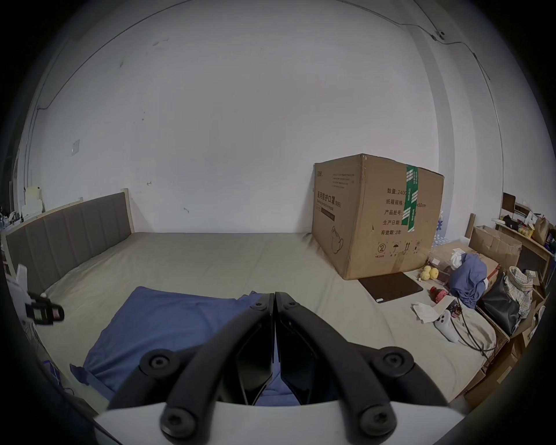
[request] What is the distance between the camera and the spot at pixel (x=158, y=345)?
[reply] 10.7 in
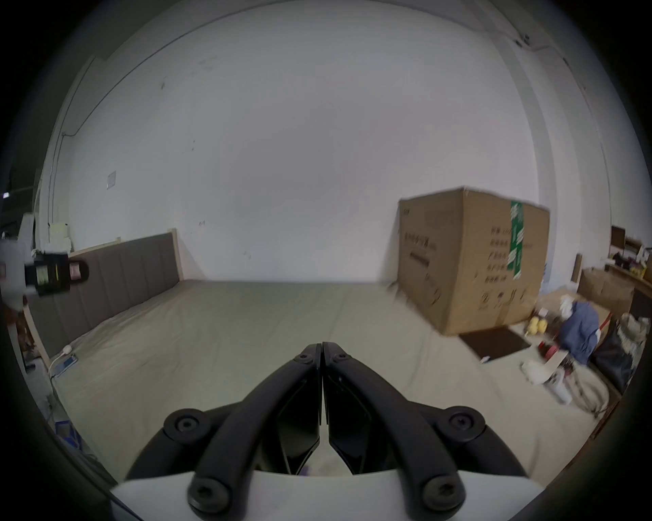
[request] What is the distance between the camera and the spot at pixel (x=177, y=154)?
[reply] 39.4 in
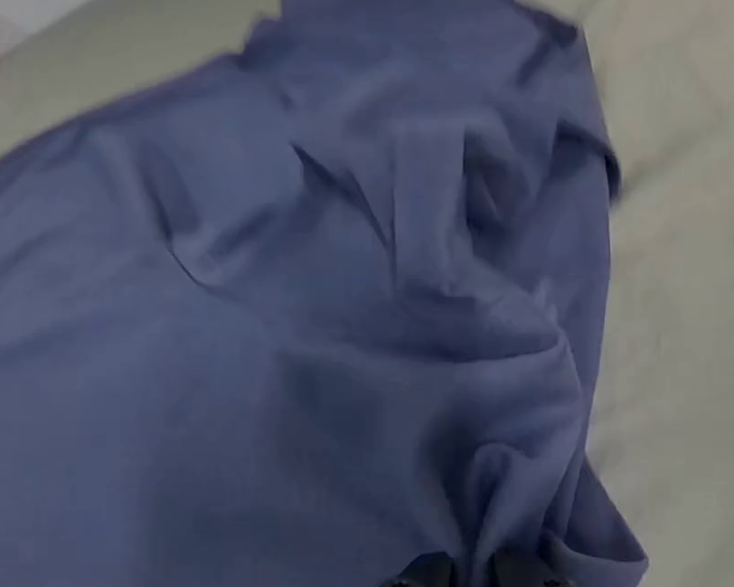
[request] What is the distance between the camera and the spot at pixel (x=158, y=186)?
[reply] 10.1 in
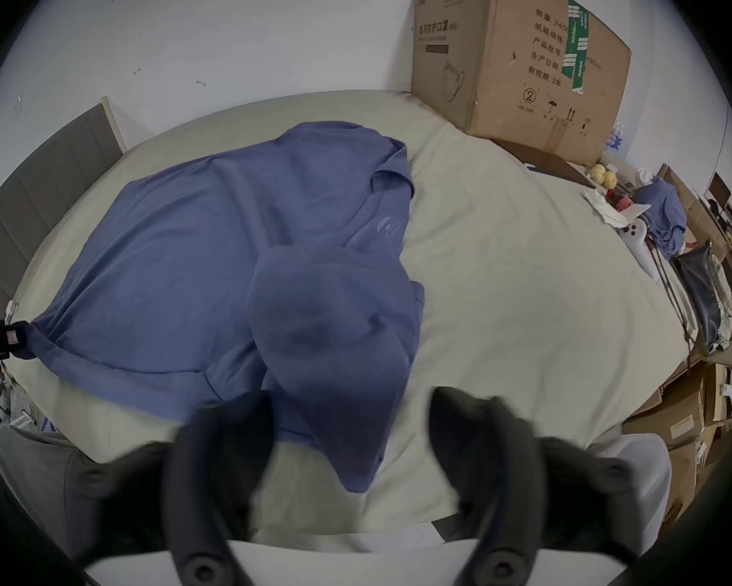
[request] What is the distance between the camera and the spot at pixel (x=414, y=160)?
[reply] 13.4 in
